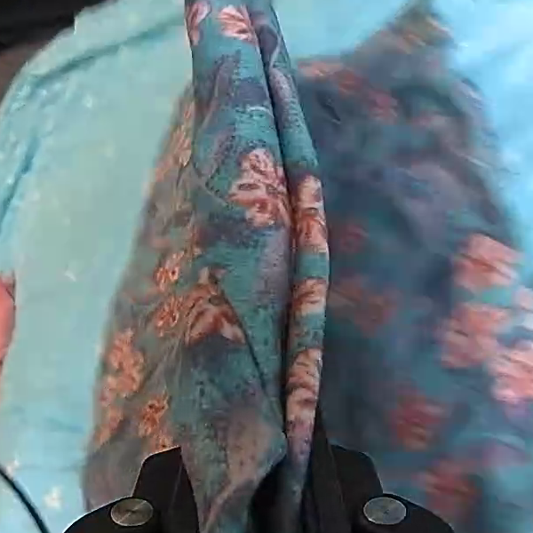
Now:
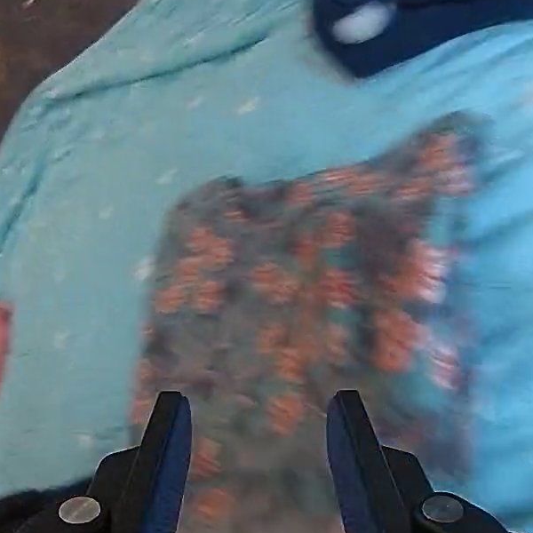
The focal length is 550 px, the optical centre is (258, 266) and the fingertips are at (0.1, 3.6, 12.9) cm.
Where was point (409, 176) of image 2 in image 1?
[400, 36]
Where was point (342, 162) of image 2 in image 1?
[335, 43]
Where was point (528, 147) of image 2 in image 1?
out of view
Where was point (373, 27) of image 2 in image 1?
out of view
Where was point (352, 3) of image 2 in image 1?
out of view
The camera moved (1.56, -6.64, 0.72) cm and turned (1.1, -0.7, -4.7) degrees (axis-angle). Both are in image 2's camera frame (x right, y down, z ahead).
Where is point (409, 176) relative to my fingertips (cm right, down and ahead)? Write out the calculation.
In image 1: (400, 36)
Lens distortion: too large to triangulate
Estimated depth ≈ 25.2 cm
Right of the camera ≈ 7.2 cm
Down from the camera ≈ -4.3 cm
From the fingertips = (right, down, depth) − fingertips = (7.2, -4.3, 25.2) − (0.1, 3.6, 12.9) = (7.1, -7.9, 12.3) cm
If I closed now, would that point be between the fingertips? no
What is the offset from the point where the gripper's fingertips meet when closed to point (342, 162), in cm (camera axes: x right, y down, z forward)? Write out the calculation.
In image 1: (335, 43)
Lens distortion: too large to triangulate
Estimated depth ≈ 31.0 cm
Right of the camera ≈ 4.9 cm
Down from the camera ≈ -6.0 cm
From the fingertips = (right, down, depth) − fingertips = (4.9, -6.0, 31.0) − (0.1, 3.6, 12.9) = (4.8, -9.6, 18.1) cm
If I closed now, would that point be between the fingertips? no
